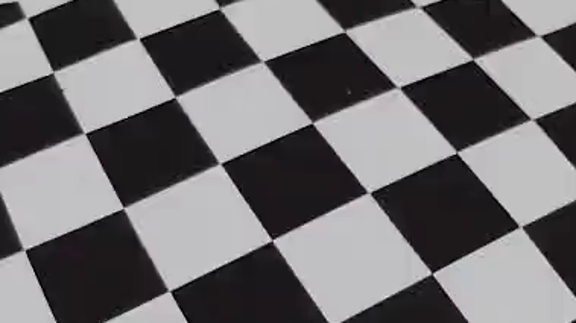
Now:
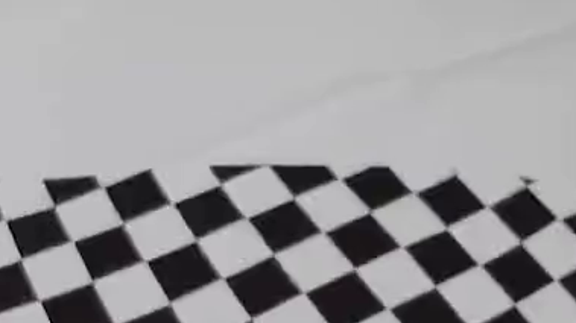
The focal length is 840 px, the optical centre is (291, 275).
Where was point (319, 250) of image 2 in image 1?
[389, 118]
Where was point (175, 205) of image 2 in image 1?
[140, 41]
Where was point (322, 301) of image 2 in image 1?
[399, 207]
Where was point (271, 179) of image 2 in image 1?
[302, 2]
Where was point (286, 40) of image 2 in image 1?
out of view
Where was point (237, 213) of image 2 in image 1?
[245, 53]
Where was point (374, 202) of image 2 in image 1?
[474, 44]
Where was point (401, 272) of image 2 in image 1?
[531, 161]
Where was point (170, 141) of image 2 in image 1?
out of view
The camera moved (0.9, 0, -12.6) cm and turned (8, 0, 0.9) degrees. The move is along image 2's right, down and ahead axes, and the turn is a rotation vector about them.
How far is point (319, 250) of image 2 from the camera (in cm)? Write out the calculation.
In image 1: (389, 118)
Lens distortion: small
Corrected for the turn = (389, 118) rotated by (-8, 0, -0.9) degrees = (386, 236)
Shift in x = 386 - 319 = 67 px
Pixels from centre = 386 - 291 = 95 px
Depth = (focal length * move right - pixels from centre * move ahead) / shift = (840 * 0.9 - 95 * (-12.6)) / 67 = (756 - (-1197)) / 67 = 1953 / 67 = 29.1 cm
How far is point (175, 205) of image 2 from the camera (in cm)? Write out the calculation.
In image 1: (140, 41)
Lens distortion: too large to triangulate
Estimated depth ≈ 30.4 cm
